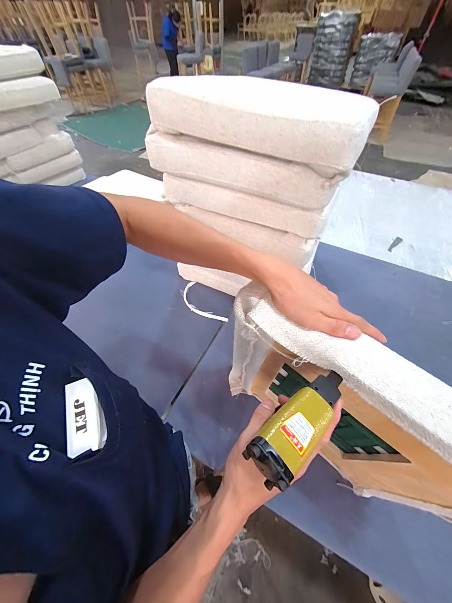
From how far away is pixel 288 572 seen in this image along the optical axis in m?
0.937

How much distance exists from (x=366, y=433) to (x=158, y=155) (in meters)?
0.718

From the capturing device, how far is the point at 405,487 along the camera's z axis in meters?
0.369

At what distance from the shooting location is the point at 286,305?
0.275 metres

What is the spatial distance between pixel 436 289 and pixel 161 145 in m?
1.072

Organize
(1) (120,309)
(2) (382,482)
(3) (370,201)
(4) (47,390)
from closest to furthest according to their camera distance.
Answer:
(4) (47,390), (2) (382,482), (1) (120,309), (3) (370,201)

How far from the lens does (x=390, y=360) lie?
270 millimetres

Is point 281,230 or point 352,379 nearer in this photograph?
point 352,379

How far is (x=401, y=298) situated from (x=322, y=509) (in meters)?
0.746

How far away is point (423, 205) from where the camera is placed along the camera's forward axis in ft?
4.806

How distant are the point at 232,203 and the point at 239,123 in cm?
18.1

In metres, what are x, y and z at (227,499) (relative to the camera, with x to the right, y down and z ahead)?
(0.001, 0.210, 0.242)

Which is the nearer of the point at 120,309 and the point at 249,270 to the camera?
the point at 249,270

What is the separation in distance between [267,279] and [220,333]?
1.722 ft

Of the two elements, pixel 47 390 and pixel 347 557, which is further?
pixel 347 557

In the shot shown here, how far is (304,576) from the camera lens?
924mm

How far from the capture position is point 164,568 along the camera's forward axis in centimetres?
24.2

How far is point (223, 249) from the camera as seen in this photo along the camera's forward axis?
0.288 meters

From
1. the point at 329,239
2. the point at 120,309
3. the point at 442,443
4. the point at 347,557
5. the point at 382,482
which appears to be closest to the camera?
the point at 442,443

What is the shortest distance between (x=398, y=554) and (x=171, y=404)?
0.595 m

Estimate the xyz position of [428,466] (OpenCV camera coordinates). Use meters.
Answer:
(0.251, 0.205, 0.283)

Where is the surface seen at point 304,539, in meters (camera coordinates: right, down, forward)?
(0.341, 1.033, 0.990)

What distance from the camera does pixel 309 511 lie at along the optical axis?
507 millimetres
